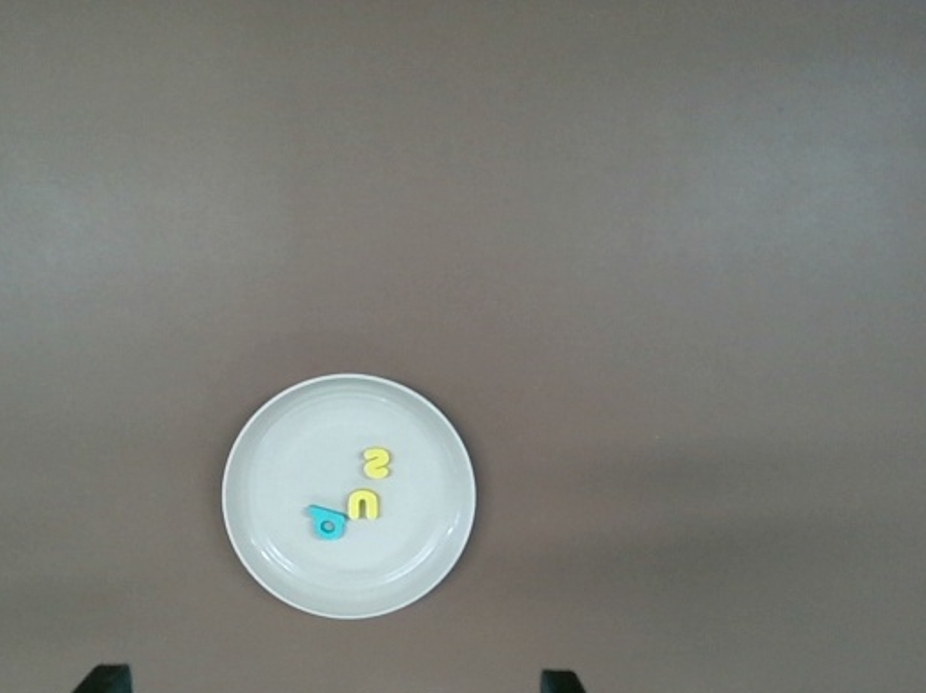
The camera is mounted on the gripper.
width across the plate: 19.9 cm.
